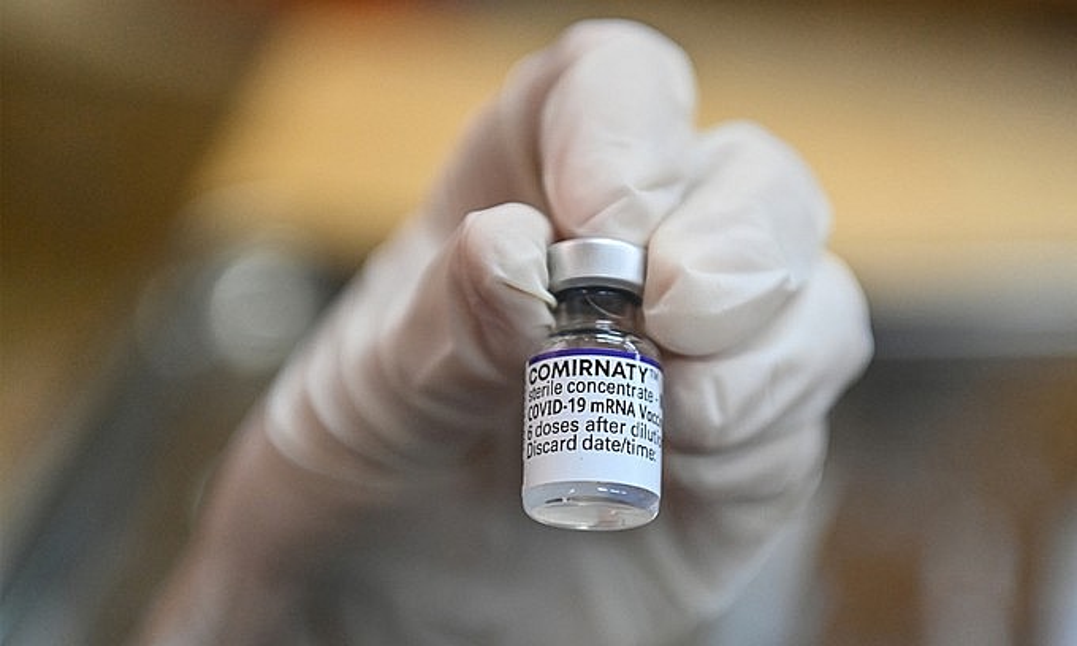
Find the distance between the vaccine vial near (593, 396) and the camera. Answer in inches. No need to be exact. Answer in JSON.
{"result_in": 9}

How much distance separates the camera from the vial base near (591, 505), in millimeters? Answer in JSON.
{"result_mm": 240}

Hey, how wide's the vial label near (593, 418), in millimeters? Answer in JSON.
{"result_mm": 16}

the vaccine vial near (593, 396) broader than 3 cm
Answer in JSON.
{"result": false}

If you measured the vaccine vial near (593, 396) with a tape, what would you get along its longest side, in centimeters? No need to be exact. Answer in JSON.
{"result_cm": 3}

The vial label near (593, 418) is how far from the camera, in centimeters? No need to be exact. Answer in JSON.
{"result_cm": 23}

